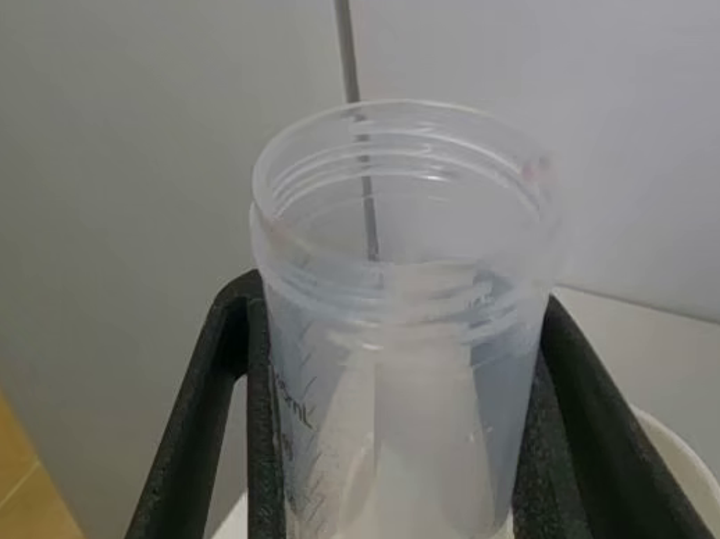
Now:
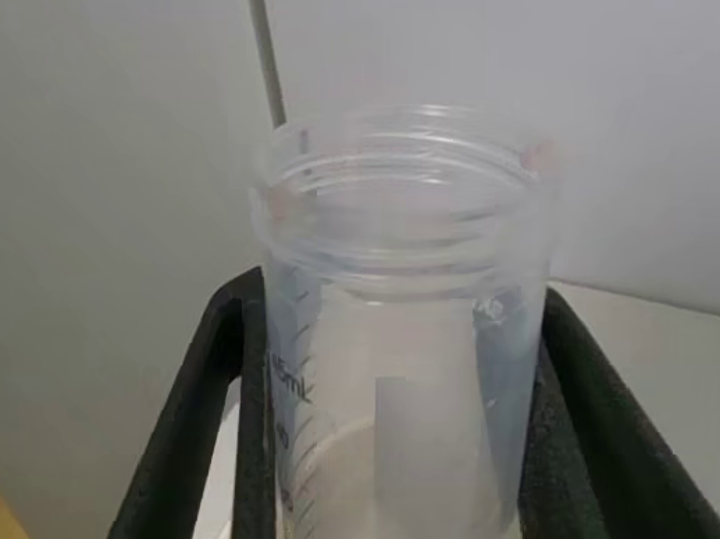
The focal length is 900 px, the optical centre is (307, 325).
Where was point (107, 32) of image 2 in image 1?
[203, 62]
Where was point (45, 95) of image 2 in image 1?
[140, 114]
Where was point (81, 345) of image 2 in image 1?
[150, 342]
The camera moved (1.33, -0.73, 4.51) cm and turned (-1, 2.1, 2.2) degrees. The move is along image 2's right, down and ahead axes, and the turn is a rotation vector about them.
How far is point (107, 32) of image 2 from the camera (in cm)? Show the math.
In image 1: (203, 62)
Lens distortion: small
Corrected for the turn = (203, 62) rotated by (1, -2.1, -2.2) degrees = (158, 48)
Shift in x = 158 − 107 = 51 px
Pixels from centre = 158 − 307 = -149 px
Depth = (focal length × move right − pixels from centre × move ahead) / shift = (900 × 1.33 − (-149) × 4.51) / 51 = (1197 − (-671.99)) / 51 = 1868.99 / 51 = 36.6 cm
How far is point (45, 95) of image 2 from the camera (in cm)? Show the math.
In image 1: (140, 114)
Lens distortion: small
Corrected for the turn = (140, 114) rotated by (1, -2.1, -2.2) degrees = (96, 103)
Shift in x = 96 − 45 = 51 px
Pixels from centre = 96 − 307 = -211 px
Depth = (focal length × move right − pixels from centre × move ahead) / shift = (900 × 1.33 − (-211) × 4.51) / 51 = (1197 − (-951.61)) / 51 = 2148.61 / 51 = 42.1 cm
